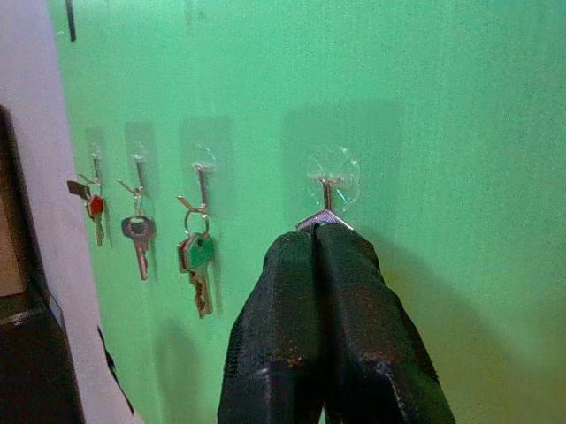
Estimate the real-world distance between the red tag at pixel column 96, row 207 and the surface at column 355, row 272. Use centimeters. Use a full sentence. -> The direct distance between the red tag at pixel column 96, row 207 and the surface at column 355, row 272 works out to 30.7cm.
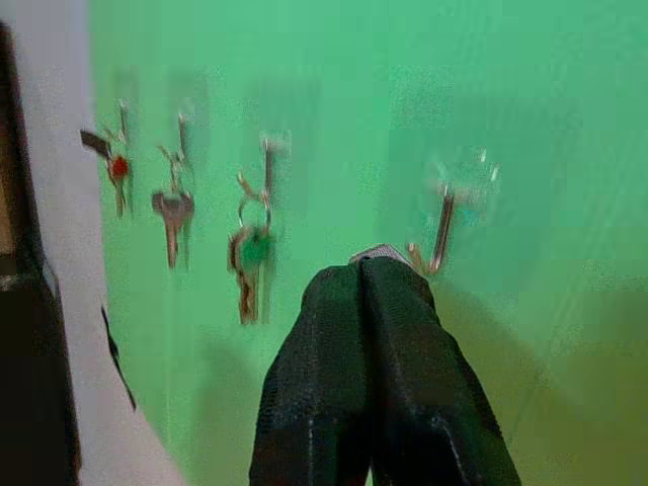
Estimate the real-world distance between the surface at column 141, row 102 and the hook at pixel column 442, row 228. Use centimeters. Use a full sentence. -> The direct distance between the surface at column 141, row 102 and the hook at pixel column 442, row 228 works out to 23.8cm.
